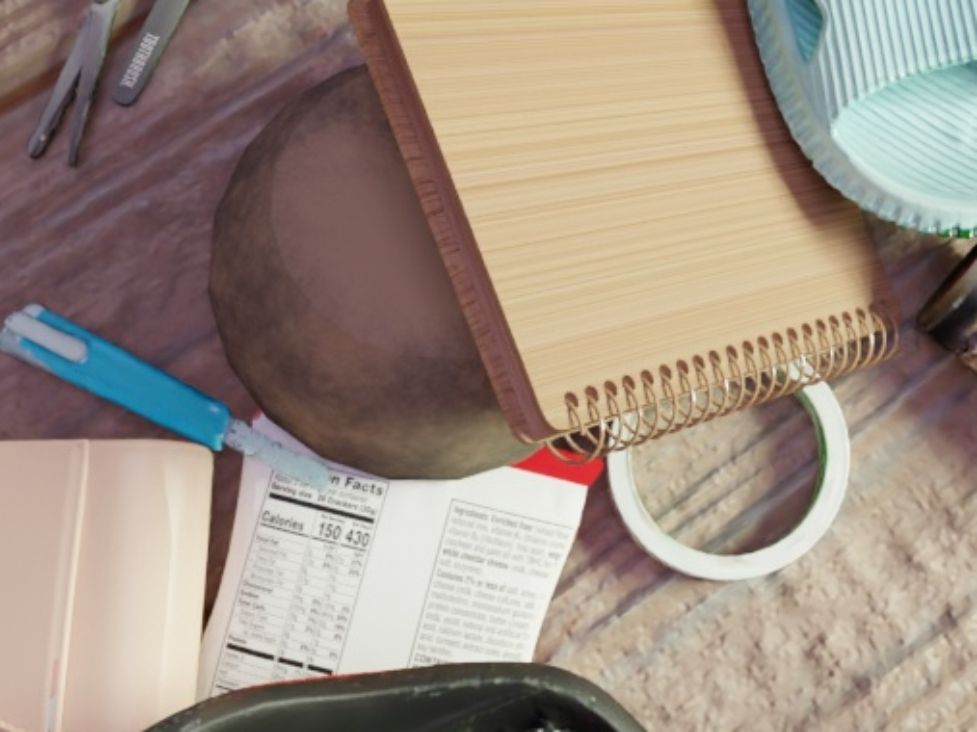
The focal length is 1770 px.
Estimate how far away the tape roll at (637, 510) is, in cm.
68.4
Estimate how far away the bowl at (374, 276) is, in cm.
64.9
